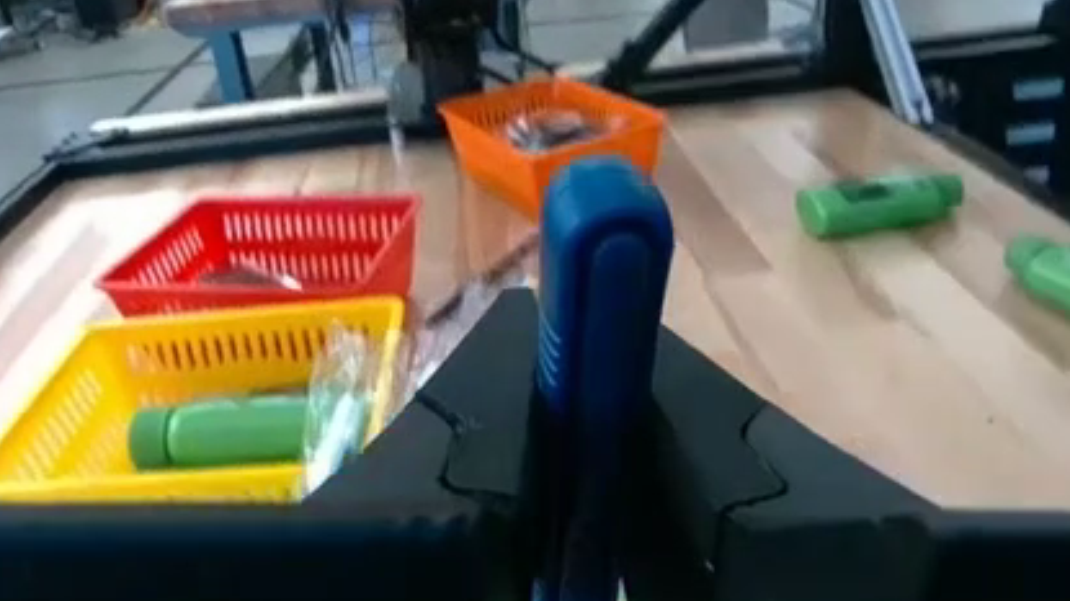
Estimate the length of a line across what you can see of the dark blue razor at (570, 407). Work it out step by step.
Physical span: about 1.0 cm
Endpoints: (528, 405), (644, 413)
Span in pixels = sqrt((644 - 528)^2 + (413 - 405)^2) = 116 px
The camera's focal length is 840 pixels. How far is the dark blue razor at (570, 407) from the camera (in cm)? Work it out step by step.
Distance = focal length * physical span / span in pixels = 840 * 1.0 / 116 = 7.2 cm
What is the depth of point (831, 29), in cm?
77.7
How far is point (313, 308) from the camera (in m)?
0.404
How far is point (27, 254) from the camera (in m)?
0.656
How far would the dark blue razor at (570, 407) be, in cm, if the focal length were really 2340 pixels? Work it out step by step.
Distance = focal length * physical span / span in pixels = 2340 * 1.0 / 116 = 20.2 cm
